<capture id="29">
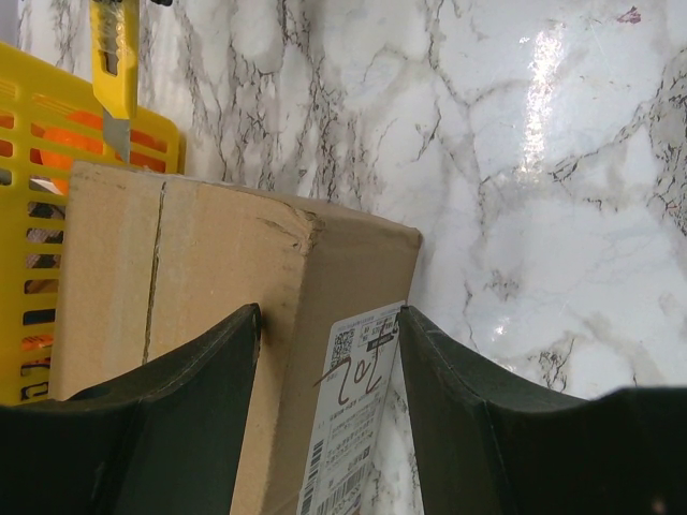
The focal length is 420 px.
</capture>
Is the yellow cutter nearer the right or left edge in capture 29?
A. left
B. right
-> A. left
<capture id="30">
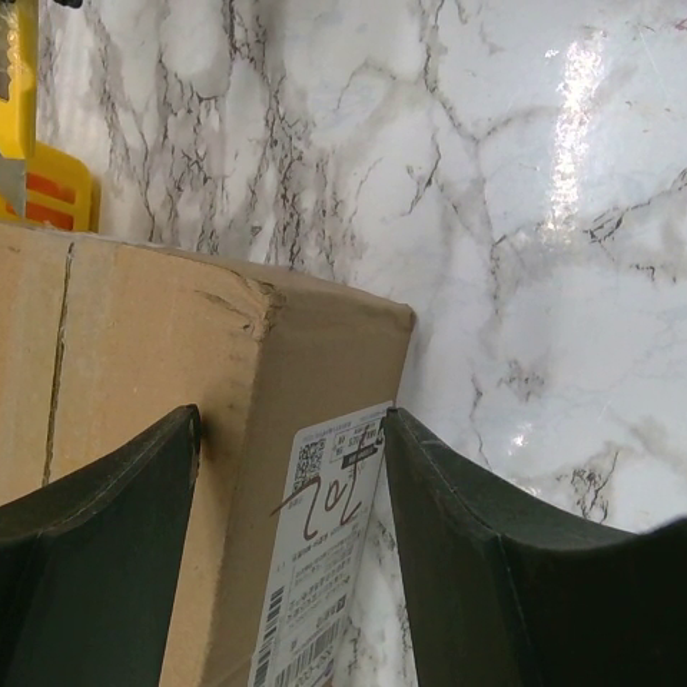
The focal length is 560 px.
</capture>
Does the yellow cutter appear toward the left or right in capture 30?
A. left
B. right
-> A. left
